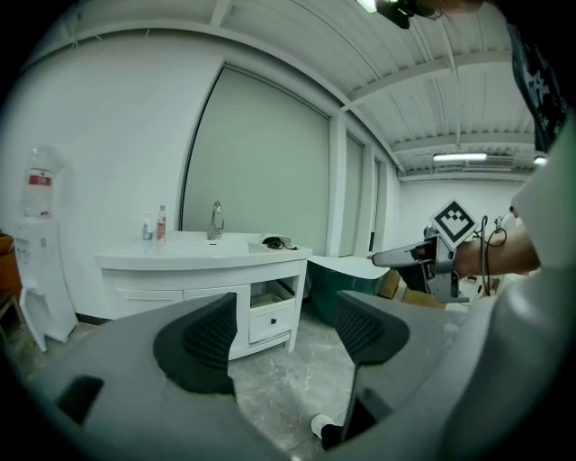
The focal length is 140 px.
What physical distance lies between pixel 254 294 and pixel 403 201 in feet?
14.589

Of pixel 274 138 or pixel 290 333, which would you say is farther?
pixel 274 138

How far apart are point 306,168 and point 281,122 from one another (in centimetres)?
61.6

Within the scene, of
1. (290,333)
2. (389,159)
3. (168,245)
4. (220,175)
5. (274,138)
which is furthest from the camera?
(389,159)

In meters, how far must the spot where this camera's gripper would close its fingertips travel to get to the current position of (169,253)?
0.593

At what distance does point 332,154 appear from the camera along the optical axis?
170.2cm

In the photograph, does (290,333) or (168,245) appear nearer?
(168,245)

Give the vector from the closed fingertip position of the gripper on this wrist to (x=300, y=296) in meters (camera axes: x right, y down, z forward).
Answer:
(0.065, 0.369, 0.681)

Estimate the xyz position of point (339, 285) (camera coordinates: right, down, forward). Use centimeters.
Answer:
(37.5, 41.8, 91.6)

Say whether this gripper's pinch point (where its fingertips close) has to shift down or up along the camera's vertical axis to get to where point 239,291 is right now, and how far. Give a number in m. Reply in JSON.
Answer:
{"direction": "down", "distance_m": 0.236}

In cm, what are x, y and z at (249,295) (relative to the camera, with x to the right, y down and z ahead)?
(-18.7, 32.5, 60.5)

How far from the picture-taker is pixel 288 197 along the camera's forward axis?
1437 millimetres

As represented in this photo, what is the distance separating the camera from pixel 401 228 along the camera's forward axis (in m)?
3.210

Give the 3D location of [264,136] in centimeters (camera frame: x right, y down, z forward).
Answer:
(-24.5, -93.5, 120.6)

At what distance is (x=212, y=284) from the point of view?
505mm

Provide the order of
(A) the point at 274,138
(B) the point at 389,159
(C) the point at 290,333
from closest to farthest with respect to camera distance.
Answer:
(C) the point at 290,333 → (A) the point at 274,138 → (B) the point at 389,159

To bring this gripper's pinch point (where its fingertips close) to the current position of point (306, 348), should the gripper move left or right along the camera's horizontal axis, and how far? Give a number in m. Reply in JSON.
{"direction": "right", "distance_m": 0.131}

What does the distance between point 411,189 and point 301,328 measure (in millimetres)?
4455

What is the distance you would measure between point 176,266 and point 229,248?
12.22 inches

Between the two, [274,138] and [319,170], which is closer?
[274,138]

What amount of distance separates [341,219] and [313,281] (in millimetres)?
995

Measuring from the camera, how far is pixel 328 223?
1.713 meters

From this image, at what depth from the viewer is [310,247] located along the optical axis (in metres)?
1.681

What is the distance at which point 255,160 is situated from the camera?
1187 millimetres

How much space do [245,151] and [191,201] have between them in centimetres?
64.7

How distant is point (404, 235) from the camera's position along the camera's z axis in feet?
10.307

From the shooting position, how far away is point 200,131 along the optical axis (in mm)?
876
